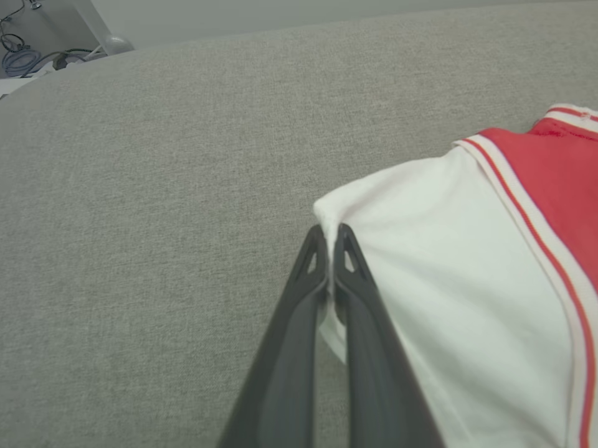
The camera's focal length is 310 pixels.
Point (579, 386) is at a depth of 4.6 inches.
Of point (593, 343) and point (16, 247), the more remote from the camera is point (16, 247).
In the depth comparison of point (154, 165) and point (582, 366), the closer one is point (582, 366).
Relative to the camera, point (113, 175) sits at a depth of 8.3 inches.
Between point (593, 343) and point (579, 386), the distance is 0.8 inches.
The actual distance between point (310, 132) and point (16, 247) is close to 8.0 inches.
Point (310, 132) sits 8.1 inches from the camera.
